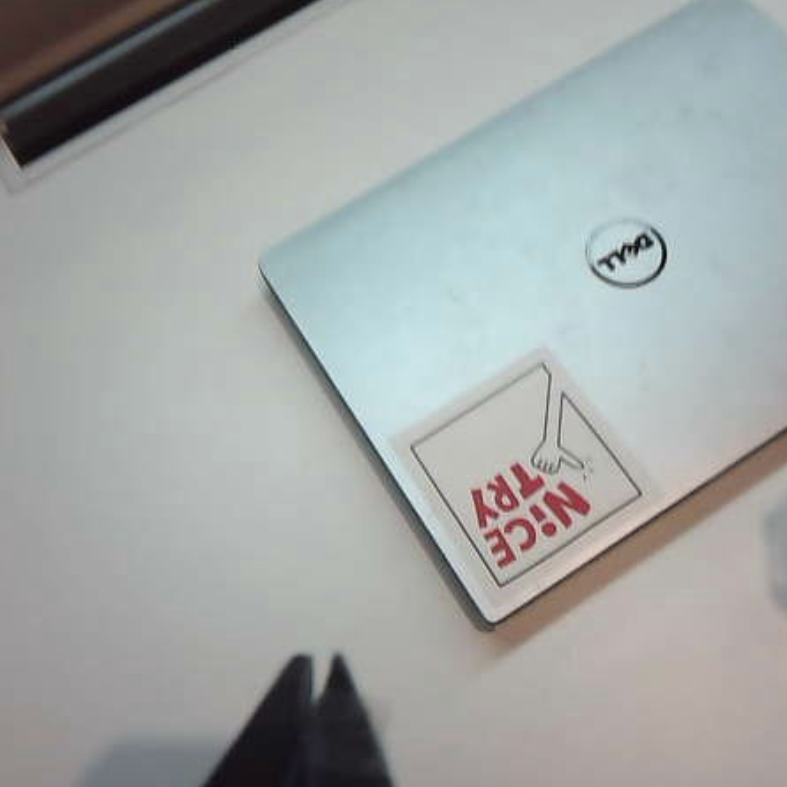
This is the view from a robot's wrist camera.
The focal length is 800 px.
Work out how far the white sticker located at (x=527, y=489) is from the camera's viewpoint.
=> 14.4 inches
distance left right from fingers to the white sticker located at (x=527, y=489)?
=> 2.6 inches right
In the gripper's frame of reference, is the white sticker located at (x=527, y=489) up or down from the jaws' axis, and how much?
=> 5.8 inches down
